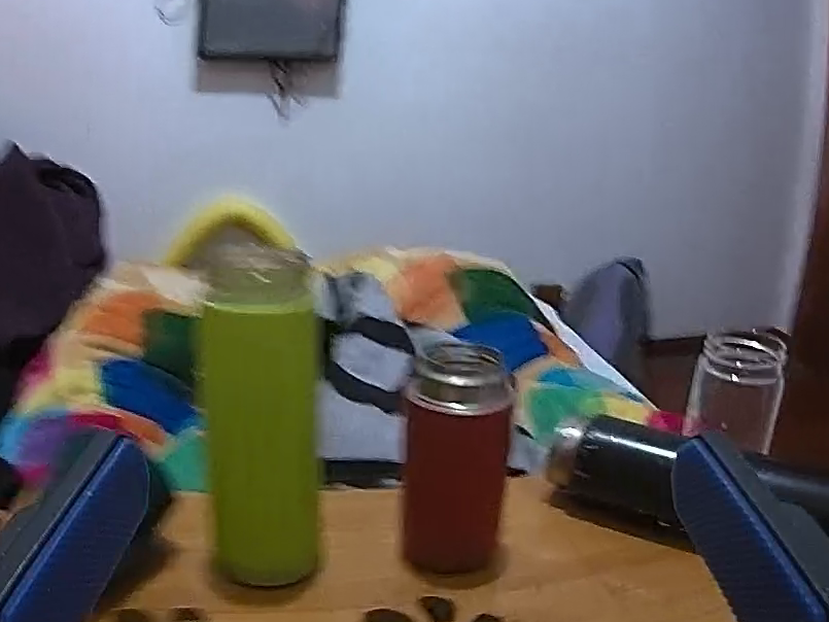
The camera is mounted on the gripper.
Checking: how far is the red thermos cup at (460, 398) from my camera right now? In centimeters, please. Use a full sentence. Seen from the camera, the red thermos cup at (460, 398) lies at a depth of 31.9cm.
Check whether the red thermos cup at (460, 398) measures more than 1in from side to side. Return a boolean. True
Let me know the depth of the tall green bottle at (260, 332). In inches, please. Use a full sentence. The tall green bottle at (260, 332) sits 11.1in from the camera.
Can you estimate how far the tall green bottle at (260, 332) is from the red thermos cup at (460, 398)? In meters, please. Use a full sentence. The red thermos cup at (460, 398) and the tall green bottle at (260, 332) sit about 0.108m from each other.
